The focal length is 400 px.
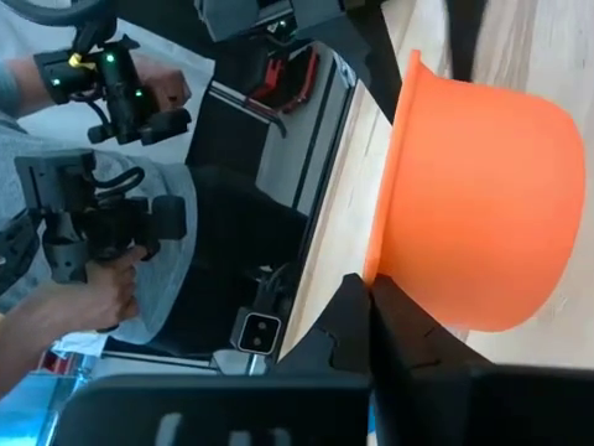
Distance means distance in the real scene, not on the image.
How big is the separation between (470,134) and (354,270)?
0.973 feet

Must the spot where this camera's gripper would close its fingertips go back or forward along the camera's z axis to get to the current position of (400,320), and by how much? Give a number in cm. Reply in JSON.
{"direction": "back", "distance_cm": 3.3}

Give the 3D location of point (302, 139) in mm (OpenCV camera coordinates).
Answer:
(35, -470, 2258)

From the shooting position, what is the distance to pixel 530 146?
104 mm

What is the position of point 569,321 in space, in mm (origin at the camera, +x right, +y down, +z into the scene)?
(157, 57, 220)

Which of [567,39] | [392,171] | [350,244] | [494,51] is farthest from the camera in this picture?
[350,244]

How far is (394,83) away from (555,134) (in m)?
0.10

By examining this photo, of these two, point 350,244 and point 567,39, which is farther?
point 350,244

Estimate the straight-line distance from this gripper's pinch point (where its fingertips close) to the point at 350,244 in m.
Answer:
0.30

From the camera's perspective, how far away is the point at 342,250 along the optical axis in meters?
0.42

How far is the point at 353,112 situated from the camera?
1.562 ft

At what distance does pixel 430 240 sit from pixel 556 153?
0.04 m

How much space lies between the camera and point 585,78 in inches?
9.93

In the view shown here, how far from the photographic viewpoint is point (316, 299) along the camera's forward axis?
433mm

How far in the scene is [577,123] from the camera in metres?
0.25

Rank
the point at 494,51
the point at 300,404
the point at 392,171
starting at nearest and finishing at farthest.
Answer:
the point at 300,404 < the point at 392,171 < the point at 494,51

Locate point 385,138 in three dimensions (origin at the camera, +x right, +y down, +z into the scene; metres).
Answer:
(0.092, -0.088, 0.410)

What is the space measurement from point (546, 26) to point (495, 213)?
0.27 metres

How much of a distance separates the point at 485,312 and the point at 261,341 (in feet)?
1.22

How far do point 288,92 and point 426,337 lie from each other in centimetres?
243.9

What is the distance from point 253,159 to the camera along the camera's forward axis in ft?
7.95

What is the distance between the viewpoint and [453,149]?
0.10 metres

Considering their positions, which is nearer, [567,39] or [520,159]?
[520,159]

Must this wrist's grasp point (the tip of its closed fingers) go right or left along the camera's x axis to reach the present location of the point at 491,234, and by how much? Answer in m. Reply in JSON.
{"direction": "right", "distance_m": 0.035}

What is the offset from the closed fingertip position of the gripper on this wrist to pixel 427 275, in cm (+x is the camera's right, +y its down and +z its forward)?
(2.0, -0.5, -0.1)

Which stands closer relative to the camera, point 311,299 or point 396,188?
point 396,188

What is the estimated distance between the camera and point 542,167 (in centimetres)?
10.3
